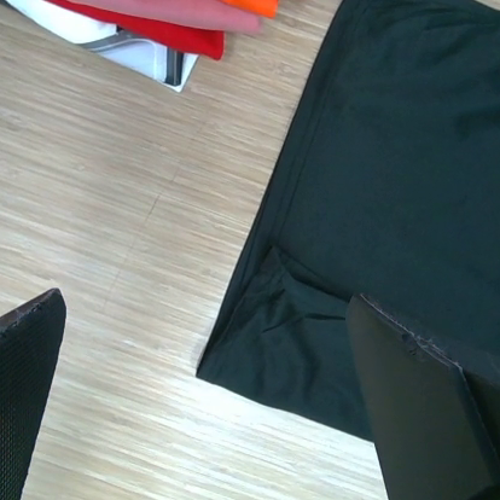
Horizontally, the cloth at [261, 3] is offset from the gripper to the right.
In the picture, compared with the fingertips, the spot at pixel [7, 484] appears lower.
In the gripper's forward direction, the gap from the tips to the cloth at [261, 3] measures 227 millimeters.
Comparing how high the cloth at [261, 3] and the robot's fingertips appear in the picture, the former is higher.
